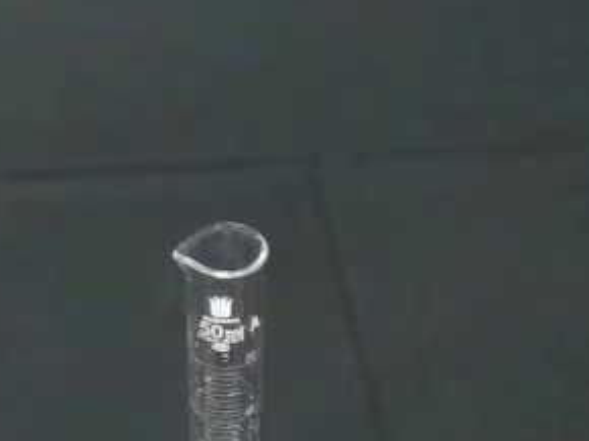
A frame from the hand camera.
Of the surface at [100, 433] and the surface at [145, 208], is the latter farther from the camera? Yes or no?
Yes.

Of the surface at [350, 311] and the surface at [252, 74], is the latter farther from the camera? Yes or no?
Yes.

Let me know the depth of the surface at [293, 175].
Around 75.6 cm.

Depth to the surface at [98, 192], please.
The depth is 73.7 cm.

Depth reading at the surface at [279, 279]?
Estimated at 68.3 cm.

